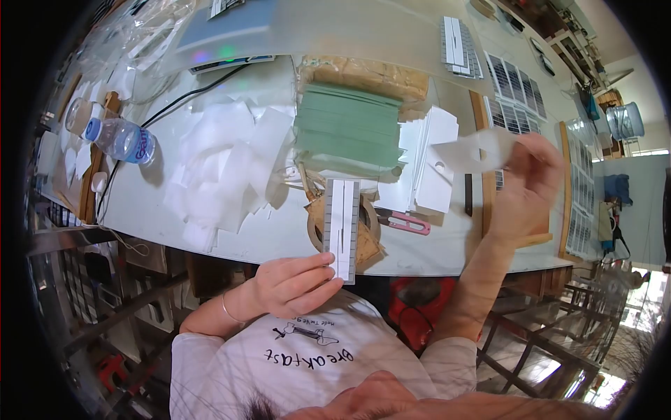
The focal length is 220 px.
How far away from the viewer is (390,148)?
0.291 metres

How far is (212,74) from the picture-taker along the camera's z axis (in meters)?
0.261

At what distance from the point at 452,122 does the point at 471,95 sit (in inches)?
6.40

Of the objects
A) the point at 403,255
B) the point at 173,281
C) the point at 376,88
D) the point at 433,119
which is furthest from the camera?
the point at 173,281

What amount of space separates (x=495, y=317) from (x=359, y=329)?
0.948m

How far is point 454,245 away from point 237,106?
42.4 cm

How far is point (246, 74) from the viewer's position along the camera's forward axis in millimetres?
272

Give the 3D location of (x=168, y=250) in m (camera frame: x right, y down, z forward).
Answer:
(-0.702, 0.136, 0.583)

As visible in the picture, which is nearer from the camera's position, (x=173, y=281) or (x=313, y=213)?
(x=313, y=213)

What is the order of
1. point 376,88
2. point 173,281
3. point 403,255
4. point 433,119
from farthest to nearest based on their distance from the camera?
point 173,281
point 403,255
point 433,119
point 376,88

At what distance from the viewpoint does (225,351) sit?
0.742 feet

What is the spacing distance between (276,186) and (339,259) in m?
0.136

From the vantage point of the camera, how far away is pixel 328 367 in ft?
0.745

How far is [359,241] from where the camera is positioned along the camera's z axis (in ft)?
0.885

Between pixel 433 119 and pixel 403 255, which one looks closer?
pixel 433 119

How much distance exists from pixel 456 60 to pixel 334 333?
436 mm

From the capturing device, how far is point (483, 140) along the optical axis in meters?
0.181

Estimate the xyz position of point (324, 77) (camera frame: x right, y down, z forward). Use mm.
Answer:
(-38, -186, 245)

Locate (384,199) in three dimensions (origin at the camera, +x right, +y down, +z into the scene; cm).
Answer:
(4.8, -2.4, 32.1)

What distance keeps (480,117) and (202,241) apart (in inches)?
21.53

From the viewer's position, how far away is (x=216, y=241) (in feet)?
0.916

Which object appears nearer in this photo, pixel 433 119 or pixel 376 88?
pixel 376 88

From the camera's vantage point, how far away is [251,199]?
0.934 feet
